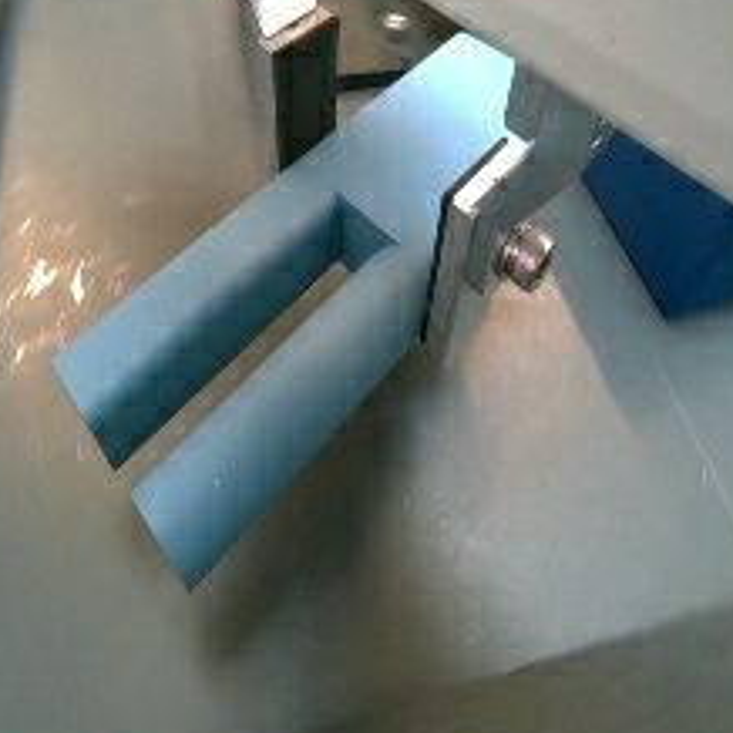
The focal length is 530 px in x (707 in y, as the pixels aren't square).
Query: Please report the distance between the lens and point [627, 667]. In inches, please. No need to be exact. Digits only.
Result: 5
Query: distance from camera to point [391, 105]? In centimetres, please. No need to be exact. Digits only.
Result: 16
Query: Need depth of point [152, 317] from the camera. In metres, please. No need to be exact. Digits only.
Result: 0.12
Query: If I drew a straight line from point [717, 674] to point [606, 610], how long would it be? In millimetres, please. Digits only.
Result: 30
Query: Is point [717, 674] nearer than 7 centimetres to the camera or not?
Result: No
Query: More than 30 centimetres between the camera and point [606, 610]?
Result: No
